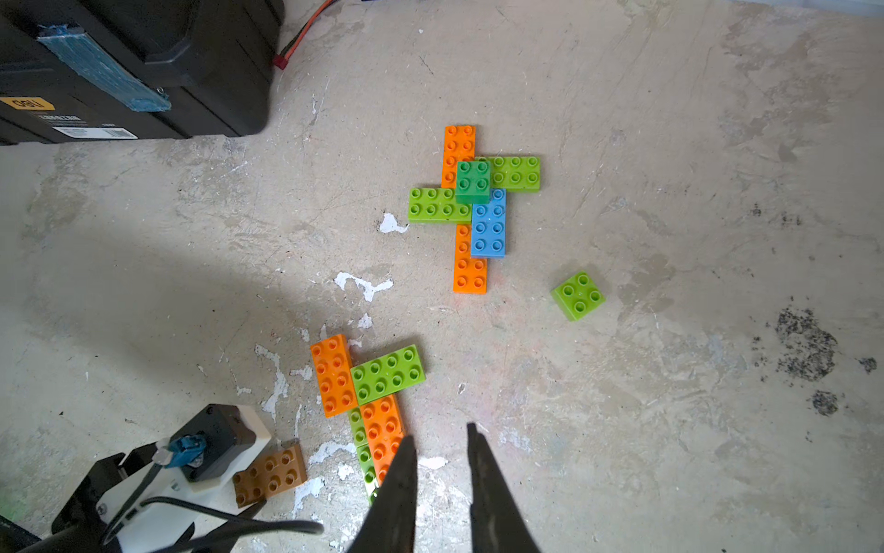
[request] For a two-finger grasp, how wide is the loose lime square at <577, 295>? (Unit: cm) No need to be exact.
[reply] roughly 4 cm
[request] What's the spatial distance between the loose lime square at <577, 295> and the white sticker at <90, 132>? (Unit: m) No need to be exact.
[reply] roughly 0.57 m
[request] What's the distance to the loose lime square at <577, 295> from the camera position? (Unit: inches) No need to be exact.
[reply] roughly 11 in
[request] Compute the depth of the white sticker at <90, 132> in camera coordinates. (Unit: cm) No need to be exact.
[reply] roughly 36 cm
